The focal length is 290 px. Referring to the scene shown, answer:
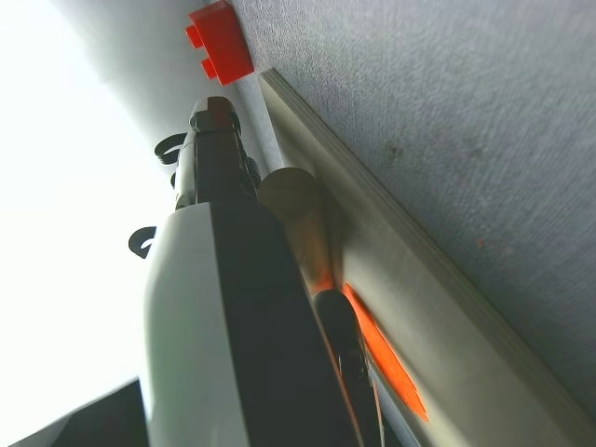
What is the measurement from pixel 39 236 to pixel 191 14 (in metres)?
0.26

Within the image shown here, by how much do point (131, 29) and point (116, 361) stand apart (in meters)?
0.47

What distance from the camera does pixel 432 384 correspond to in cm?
12.2

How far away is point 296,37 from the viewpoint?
95 millimetres

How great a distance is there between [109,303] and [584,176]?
0.45 meters

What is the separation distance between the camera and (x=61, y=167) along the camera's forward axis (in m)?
0.24

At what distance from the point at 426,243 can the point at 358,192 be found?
27mm

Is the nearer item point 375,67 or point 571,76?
point 571,76

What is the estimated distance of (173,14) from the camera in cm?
19.0

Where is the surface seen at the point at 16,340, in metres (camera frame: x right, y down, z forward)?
(-0.369, 0.117, 0.350)

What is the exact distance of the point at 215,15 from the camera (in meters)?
0.14

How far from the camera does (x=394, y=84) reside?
63 mm

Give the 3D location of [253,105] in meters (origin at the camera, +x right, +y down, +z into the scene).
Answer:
(-0.039, -0.100, 0.204)

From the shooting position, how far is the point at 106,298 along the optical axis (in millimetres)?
362

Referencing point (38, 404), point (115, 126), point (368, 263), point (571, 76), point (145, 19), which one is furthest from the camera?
point (38, 404)

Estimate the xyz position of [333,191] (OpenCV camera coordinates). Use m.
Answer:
(0.010, -0.022, 0.116)

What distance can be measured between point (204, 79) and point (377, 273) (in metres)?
0.21

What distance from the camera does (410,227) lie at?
0.272ft

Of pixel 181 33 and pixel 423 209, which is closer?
pixel 423 209

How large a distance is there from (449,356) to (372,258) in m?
0.04

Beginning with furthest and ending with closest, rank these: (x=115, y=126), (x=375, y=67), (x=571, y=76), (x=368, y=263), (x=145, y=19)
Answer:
(x=115, y=126) > (x=145, y=19) > (x=368, y=263) > (x=375, y=67) > (x=571, y=76)

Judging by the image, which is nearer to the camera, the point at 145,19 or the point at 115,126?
the point at 145,19

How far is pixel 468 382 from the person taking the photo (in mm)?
87
